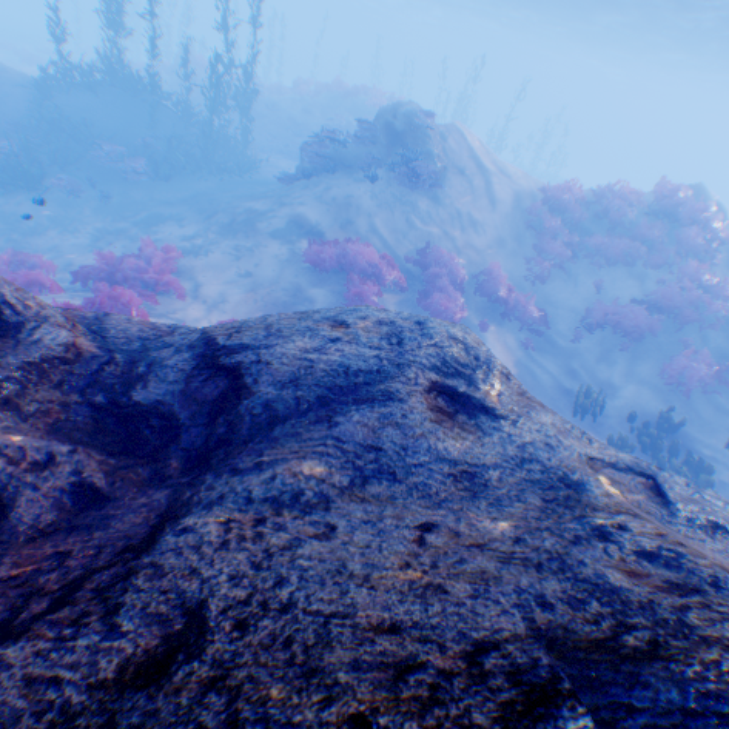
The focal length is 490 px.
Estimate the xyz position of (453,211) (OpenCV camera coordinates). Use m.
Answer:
(2.98, -5.05, 15.74)

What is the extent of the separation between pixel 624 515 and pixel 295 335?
2959mm

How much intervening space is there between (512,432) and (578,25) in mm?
47590

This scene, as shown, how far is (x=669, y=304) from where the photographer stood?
13576mm

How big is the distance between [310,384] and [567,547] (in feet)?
7.46

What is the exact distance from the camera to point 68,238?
16.1 meters

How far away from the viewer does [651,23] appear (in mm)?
30680

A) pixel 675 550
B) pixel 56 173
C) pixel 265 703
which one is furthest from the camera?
pixel 56 173

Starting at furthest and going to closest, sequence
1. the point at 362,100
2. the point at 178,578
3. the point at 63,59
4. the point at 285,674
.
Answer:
the point at 362,100
the point at 63,59
the point at 178,578
the point at 285,674

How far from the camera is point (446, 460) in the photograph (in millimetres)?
3783

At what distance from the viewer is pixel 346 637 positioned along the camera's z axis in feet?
7.02

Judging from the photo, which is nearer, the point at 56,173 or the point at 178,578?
the point at 178,578

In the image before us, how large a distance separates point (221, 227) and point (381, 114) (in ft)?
22.9

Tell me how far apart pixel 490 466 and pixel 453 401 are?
0.64 m

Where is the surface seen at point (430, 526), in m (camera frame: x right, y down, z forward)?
(0.43, 1.00, 3.12)

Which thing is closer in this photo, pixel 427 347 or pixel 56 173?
pixel 427 347

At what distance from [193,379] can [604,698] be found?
11.4 ft

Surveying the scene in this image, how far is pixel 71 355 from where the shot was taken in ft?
13.6

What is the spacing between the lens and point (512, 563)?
8.93 feet

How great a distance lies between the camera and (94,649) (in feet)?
7.35

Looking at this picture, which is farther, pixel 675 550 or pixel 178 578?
pixel 675 550

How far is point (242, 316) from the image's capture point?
39.0 ft

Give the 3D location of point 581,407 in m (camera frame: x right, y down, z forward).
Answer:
(5.57, 1.08, 12.17)
